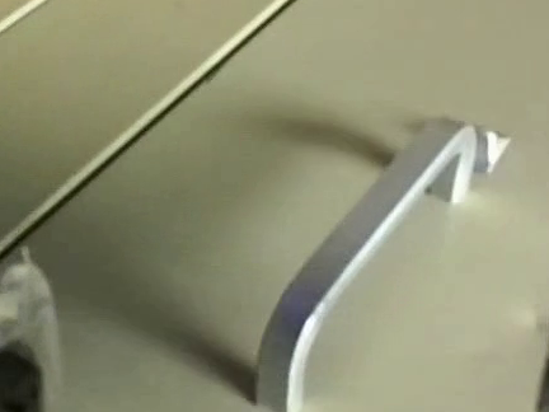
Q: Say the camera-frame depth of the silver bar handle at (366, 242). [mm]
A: 226mm
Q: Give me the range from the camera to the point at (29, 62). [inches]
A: 12.8in
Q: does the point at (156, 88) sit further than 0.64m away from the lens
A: no
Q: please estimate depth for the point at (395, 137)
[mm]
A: 293mm
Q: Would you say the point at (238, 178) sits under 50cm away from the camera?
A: yes
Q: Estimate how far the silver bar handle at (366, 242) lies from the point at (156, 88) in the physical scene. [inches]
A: 4.5in
